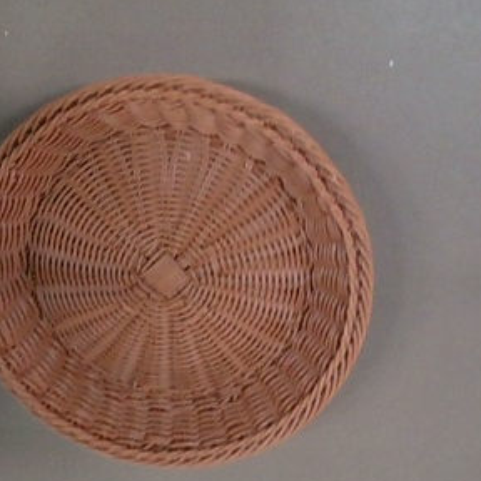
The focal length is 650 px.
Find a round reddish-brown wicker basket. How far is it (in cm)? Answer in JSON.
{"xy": [166, 256], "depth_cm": 48.8}
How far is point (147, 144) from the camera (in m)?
0.460
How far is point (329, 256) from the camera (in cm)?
45.0
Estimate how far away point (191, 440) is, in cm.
51.5
